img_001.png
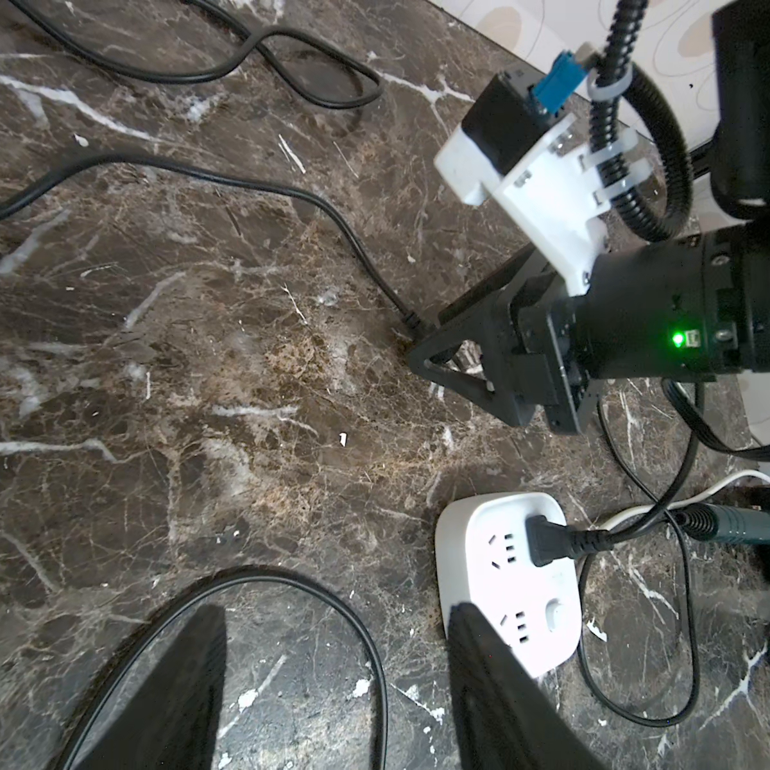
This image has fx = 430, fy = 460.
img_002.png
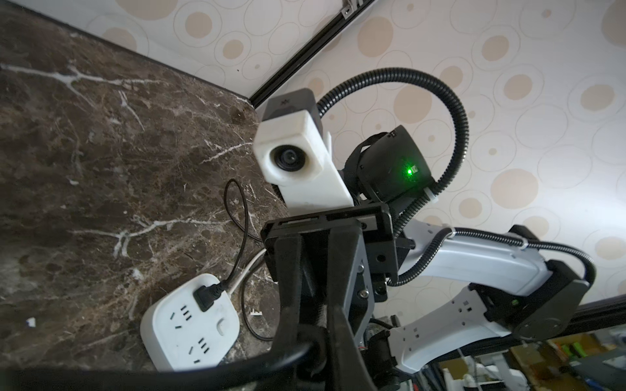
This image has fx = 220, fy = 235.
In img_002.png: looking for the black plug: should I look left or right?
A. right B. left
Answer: B. left
